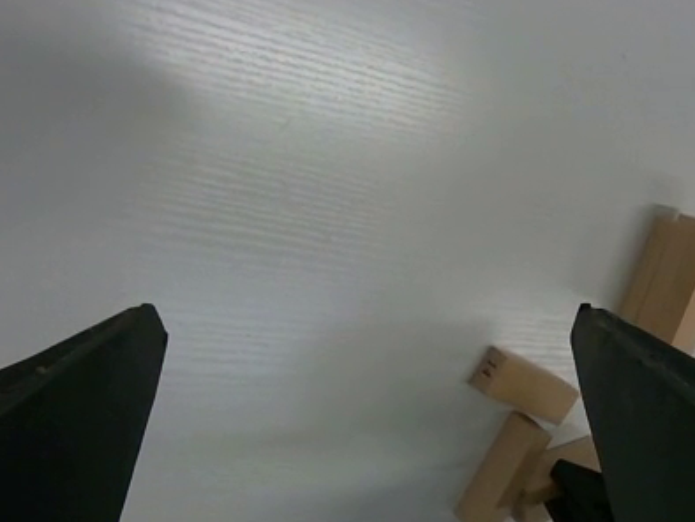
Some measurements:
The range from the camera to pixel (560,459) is 42.8 centimeters.
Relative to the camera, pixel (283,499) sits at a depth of 35.9 centimeters.
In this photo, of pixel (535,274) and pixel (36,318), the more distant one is pixel (535,274).
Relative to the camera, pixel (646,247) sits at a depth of 41.0 centimeters.
